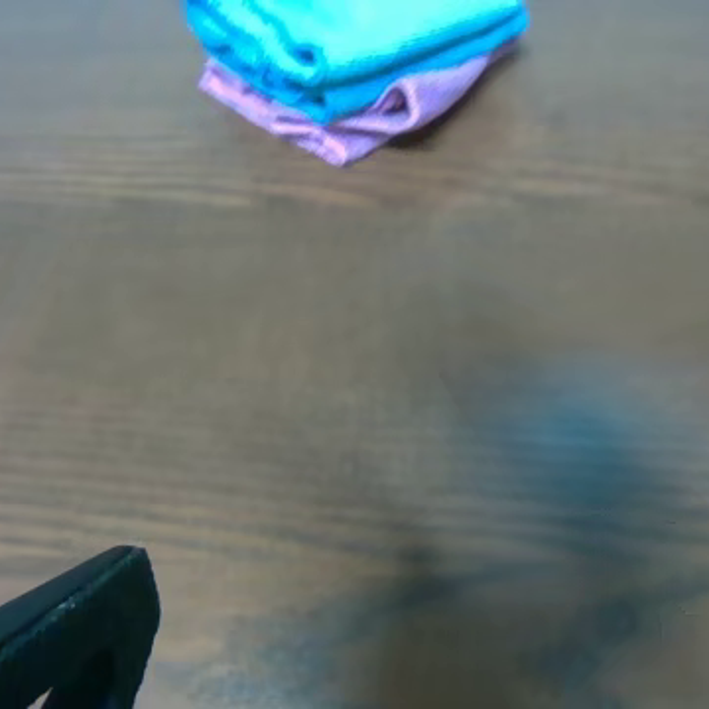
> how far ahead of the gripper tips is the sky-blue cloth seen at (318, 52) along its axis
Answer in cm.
Looks like 25.9 centimeters.
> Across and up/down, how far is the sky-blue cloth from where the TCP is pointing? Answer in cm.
Needs 5.9 centimeters left and 6.9 centimeters up to point at the sky-blue cloth.
